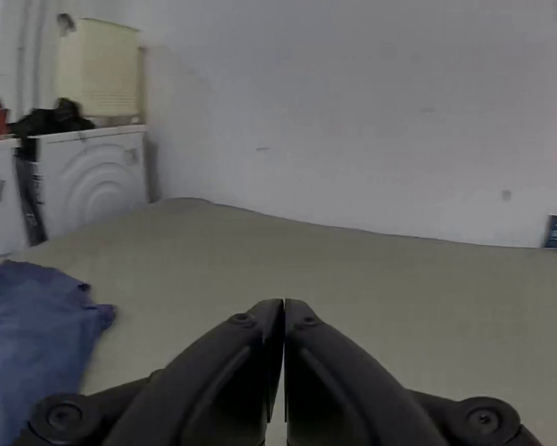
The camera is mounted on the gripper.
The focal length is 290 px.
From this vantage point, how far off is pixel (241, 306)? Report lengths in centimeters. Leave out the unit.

60.6

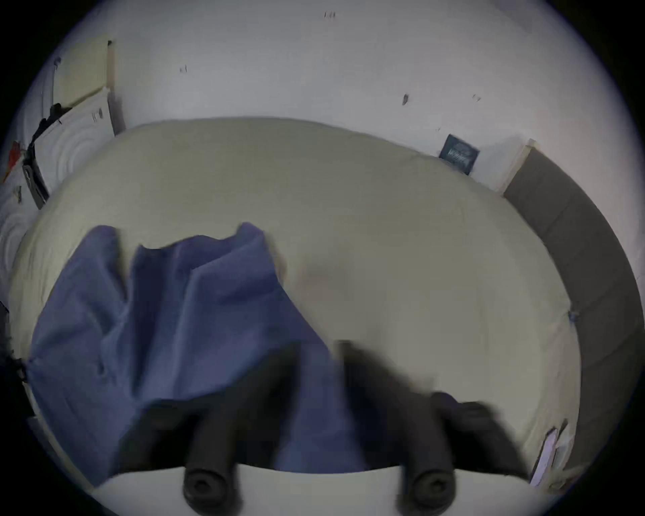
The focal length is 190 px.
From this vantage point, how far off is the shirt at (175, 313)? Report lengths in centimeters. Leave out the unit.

12.8

